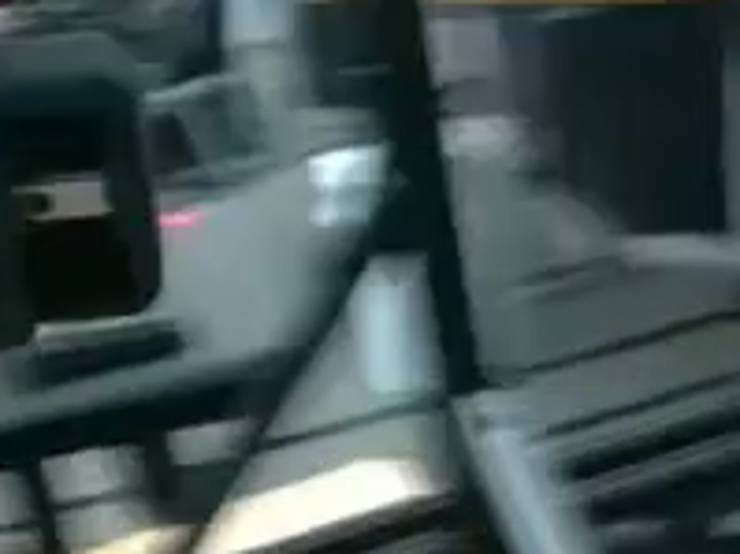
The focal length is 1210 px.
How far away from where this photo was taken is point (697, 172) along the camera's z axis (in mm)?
2877

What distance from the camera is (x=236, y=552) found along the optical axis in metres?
0.733

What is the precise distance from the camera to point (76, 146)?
0.236 m

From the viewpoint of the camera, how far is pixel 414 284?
66.5 centimetres

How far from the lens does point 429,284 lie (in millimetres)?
666

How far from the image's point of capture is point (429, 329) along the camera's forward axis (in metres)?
0.673

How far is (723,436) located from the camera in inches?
30.85

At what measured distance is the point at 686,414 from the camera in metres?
0.814

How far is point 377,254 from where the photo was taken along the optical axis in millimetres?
660
